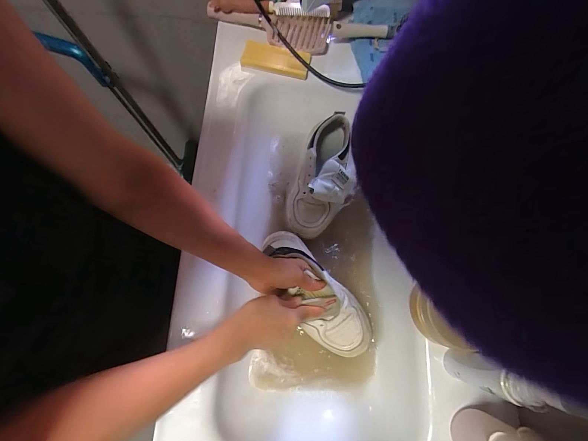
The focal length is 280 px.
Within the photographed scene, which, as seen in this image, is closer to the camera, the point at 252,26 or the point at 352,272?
the point at 352,272

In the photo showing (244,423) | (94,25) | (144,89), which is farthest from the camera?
(144,89)

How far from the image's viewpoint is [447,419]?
409 millimetres

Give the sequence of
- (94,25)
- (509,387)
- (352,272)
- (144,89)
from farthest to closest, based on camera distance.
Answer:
1. (144,89)
2. (94,25)
3. (352,272)
4. (509,387)

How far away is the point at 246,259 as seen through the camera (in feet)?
1.242

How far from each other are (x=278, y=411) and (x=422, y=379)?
0.799 feet

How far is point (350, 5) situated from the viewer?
609 millimetres

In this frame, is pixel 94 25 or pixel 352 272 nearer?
pixel 352 272

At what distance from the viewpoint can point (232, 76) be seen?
0.604 meters

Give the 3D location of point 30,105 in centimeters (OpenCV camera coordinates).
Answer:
(-16.4, -7.2, 17.4)

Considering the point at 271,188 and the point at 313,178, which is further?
the point at 271,188

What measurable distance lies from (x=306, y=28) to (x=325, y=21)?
0.044 m

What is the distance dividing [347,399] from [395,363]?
105 mm

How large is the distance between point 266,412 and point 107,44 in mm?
1018

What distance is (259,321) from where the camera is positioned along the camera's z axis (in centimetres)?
35.0

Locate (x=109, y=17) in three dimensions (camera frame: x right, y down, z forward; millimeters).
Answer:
(-480, -529, 726)

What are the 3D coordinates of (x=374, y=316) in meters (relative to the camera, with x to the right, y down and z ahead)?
(0.156, 0.186, 0.541)

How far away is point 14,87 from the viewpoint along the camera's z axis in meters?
0.166

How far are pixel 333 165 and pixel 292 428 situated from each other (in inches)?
17.47

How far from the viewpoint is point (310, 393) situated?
0.488 metres

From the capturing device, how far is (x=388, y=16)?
634mm

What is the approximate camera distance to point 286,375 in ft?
1.610

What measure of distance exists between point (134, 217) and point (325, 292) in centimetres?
30.0
